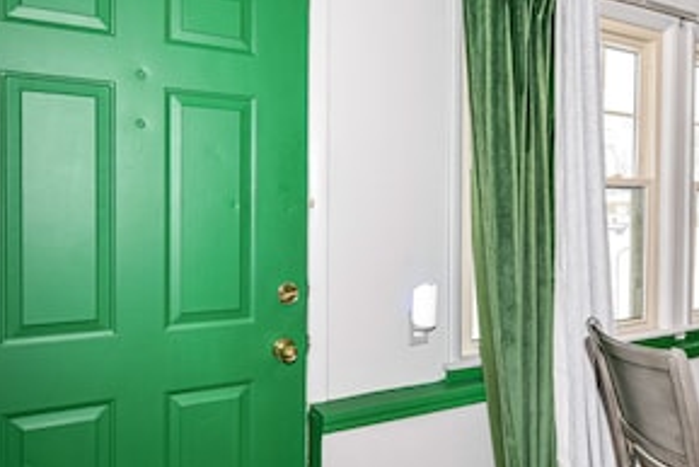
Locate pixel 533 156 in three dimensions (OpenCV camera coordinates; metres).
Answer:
(0.66, -0.28, 2.22)

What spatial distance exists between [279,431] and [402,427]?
0.39m

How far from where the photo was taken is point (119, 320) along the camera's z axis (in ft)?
5.95

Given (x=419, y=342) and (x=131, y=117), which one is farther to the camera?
(x=419, y=342)

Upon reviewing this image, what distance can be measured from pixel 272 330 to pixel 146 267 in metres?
0.40

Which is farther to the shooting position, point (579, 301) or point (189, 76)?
point (579, 301)

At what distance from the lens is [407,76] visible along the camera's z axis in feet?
7.01

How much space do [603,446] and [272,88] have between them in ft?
5.77

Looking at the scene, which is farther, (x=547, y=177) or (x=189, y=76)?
(x=547, y=177)

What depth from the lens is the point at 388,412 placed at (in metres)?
2.06

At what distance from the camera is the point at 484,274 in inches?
85.3

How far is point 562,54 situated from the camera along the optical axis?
229 cm

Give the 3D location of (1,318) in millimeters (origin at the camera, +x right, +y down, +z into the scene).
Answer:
(-810, 200, 1716)

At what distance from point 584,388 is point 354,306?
0.95 metres

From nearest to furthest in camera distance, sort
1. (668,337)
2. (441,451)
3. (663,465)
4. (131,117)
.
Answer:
1. (663,465)
2. (131,117)
3. (441,451)
4. (668,337)

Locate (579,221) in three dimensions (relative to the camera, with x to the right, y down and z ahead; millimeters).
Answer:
(873, -46, 2331)

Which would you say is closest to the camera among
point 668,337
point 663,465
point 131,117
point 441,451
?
point 663,465

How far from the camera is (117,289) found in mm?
1810

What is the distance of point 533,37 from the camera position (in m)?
2.22

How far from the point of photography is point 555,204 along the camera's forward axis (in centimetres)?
231

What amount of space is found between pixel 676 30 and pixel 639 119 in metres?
0.44

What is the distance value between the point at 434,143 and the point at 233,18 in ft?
2.43

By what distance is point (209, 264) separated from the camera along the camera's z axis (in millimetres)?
1903
